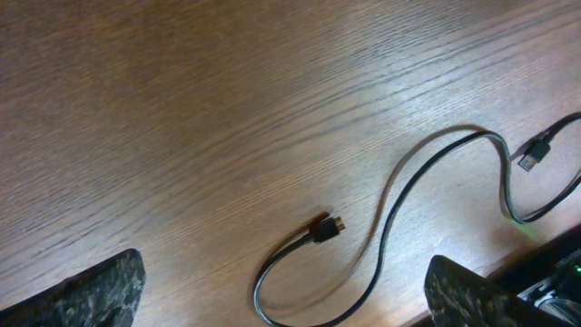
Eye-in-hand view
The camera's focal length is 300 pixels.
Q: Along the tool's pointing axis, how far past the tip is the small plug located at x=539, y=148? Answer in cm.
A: 19.3 centimetres
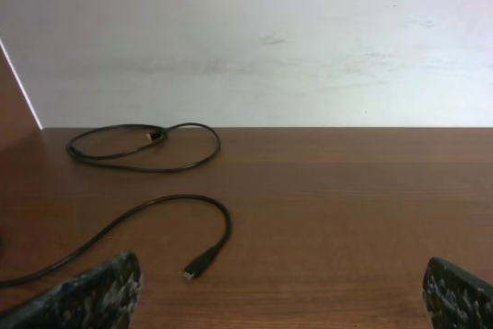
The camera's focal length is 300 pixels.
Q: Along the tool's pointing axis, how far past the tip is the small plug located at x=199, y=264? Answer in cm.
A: 16.1 centimetres
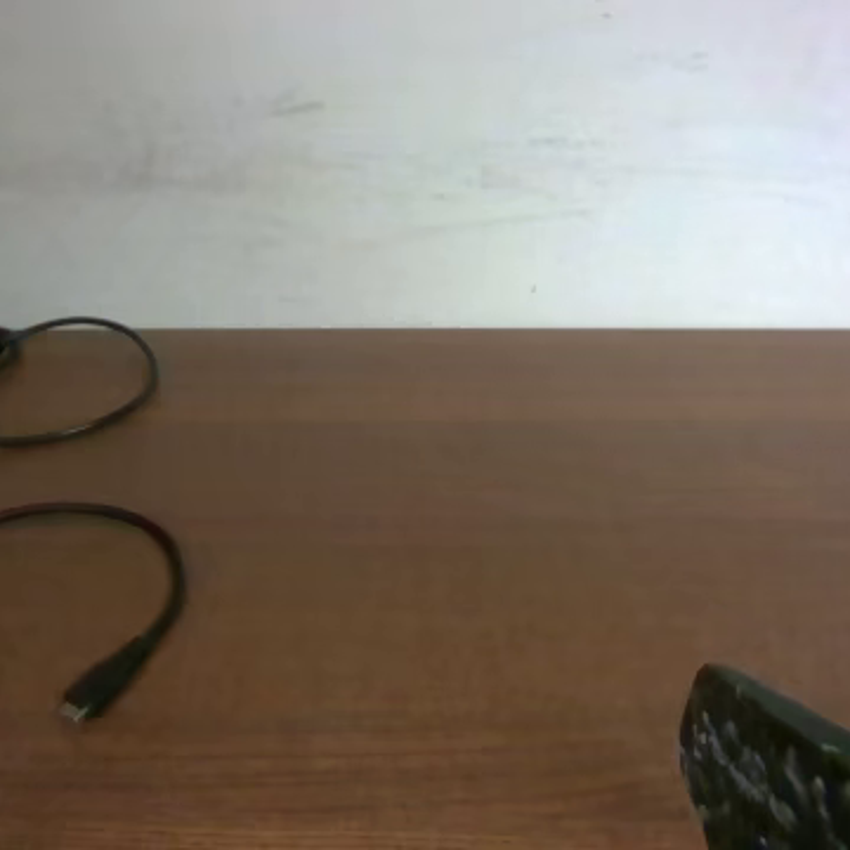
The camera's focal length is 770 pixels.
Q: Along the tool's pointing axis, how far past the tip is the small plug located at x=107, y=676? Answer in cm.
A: 16.6 centimetres
